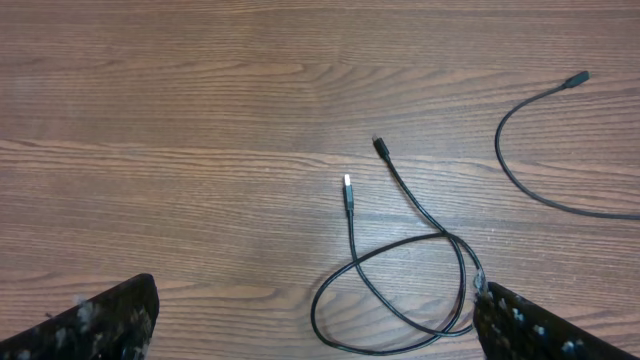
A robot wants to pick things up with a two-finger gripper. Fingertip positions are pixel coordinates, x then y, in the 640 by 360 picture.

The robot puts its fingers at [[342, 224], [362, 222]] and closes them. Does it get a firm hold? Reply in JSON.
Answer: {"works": false, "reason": "slips"}

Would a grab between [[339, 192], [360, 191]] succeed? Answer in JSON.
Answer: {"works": true}

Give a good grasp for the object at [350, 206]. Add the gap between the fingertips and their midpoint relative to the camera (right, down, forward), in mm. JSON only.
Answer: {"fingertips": [[337, 198], [362, 196]], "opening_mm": 30, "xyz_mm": [35, 20, 385]}

